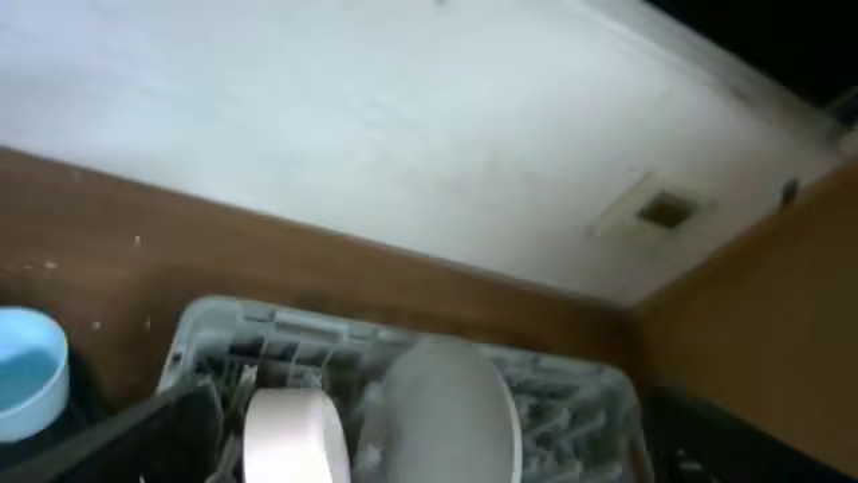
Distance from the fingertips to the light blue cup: 37.4 centimeters.
